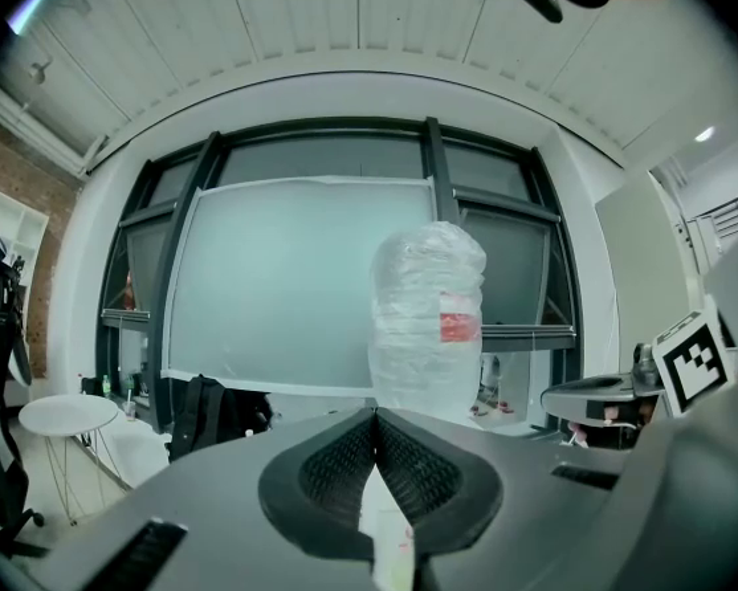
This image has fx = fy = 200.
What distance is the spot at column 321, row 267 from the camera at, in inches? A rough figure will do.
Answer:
41 inches
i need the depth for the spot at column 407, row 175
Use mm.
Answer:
1261 millimeters
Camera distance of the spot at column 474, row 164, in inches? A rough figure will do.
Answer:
51 inches
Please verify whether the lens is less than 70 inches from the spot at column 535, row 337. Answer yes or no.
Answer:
Yes
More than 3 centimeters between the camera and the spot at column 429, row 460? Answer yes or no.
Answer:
Yes
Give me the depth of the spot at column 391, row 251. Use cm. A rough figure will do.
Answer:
43 centimeters
